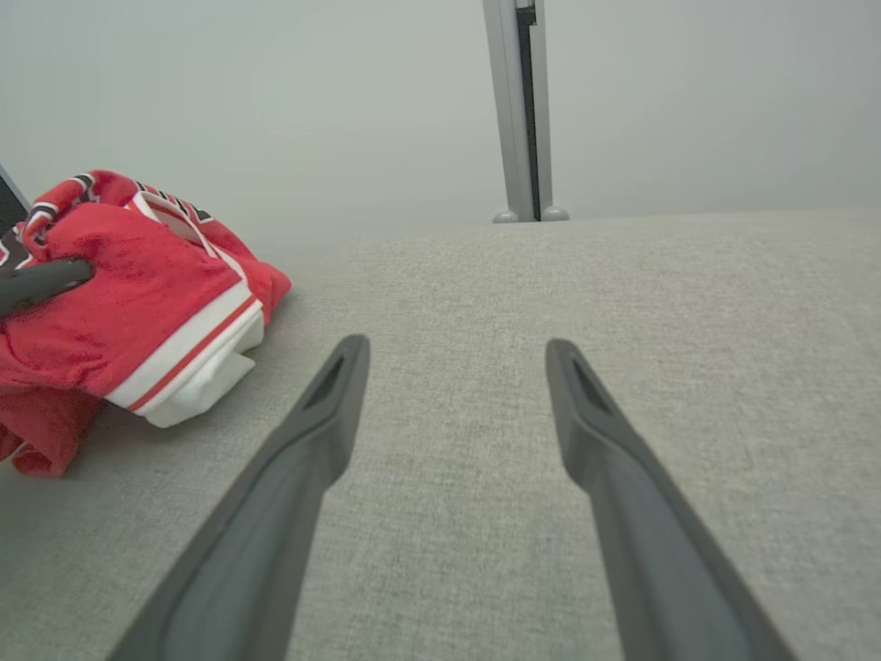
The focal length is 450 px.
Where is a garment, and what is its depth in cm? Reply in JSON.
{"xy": [137, 341], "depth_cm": 18.3}
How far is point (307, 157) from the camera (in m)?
0.662
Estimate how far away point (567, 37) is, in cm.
50.6
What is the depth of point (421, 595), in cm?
14.1
